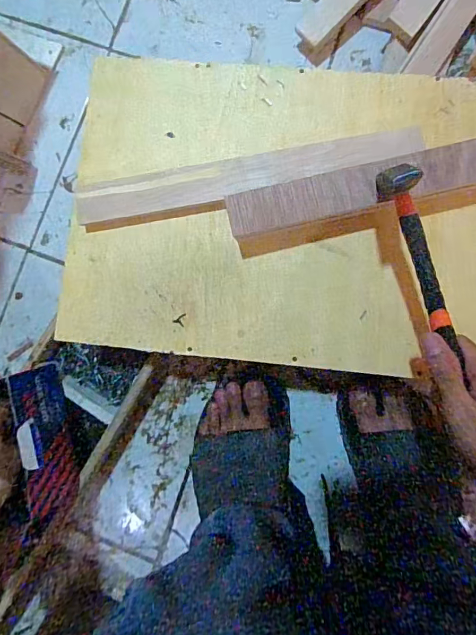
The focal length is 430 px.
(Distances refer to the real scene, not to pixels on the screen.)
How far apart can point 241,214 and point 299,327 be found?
12.6cm

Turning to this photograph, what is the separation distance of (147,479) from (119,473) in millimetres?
36

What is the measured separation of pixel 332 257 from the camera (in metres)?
0.409

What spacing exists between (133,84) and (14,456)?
378 millimetres

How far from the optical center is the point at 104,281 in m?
0.435

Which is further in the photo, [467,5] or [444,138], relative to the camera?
[467,5]

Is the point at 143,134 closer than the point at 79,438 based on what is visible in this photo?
Yes

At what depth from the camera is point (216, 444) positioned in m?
0.549

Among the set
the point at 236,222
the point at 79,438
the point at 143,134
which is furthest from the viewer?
the point at 79,438

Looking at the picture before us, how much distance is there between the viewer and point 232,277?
423 mm

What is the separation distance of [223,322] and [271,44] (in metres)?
0.389

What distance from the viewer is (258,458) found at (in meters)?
0.558

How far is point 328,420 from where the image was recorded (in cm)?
55.4

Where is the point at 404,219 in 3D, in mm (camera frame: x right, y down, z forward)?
(131, -79, 321)

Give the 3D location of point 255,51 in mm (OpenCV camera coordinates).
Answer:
(24, -366, 521)

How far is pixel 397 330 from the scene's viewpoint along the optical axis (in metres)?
0.411

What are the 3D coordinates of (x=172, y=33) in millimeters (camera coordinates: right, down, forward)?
(-92, -400, 530)

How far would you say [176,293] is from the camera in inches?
16.95

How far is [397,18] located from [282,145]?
0.790ft

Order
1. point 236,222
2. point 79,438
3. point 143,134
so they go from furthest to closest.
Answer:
point 79,438
point 143,134
point 236,222

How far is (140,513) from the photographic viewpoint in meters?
0.601

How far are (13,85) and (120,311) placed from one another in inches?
13.11
